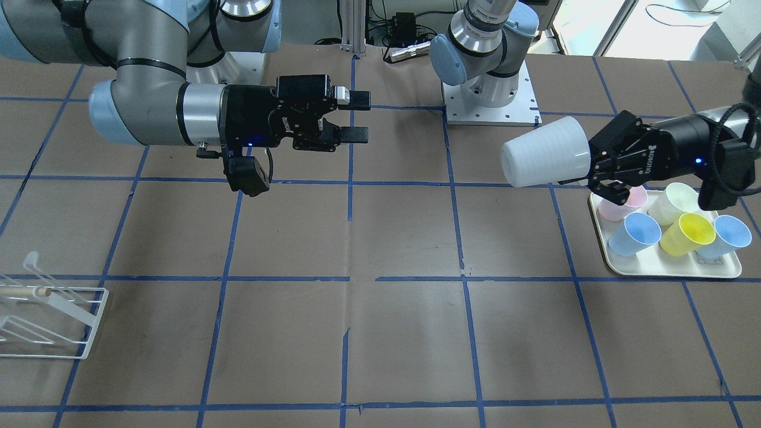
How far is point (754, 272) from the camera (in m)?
0.90
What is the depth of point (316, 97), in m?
0.45
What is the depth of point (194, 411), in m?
0.72
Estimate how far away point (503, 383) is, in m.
0.77
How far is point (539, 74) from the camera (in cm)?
119.0
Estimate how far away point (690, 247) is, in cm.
86.9
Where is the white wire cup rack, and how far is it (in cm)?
(40, 318), 78.0 cm
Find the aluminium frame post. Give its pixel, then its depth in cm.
(352, 12), 109.2 cm
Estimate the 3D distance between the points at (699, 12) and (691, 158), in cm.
295.6
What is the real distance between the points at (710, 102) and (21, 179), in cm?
176.3
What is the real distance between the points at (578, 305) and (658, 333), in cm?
16.3
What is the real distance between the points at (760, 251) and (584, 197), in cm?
39.2
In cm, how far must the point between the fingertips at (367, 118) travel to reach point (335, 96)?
7.0
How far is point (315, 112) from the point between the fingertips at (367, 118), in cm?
7.6
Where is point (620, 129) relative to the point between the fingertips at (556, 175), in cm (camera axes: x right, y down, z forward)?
6.0, -5.0, -3.7
